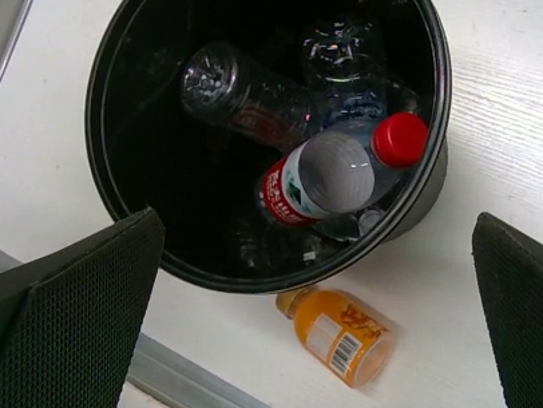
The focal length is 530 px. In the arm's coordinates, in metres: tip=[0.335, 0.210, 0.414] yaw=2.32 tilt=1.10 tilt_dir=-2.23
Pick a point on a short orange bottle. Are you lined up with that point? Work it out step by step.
Short orange bottle: at (339, 329)
Going straight down, the gripper lands at: (453, 251)
Offset right in the image: about -0.100 m
Offset up in the image: about -0.072 m
Image right, in the arm's axes = (cos(yaw), sin(yaw)) = (cos(2.32), sin(2.32)) = (-0.681, 0.732)
Image up, in the arm's axes = (-sin(yaw), cos(yaw)) = (-0.732, -0.681)
Move = offset right * image right + offset up * image up = -0.100 * (-0.681, 0.732) + (-0.072) * (-0.732, -0.681) = (0.121, -0.024) m
New position = tip + move = (0.335, 0.210) + (0.121, -0.024) = (0.456, 0.186) m
Length of the move = sqrt(0.121^2 + (-0.024)^2) = 0.123 m
Lined up (within 0.02 m)? 0.123 >= 0.02, so no
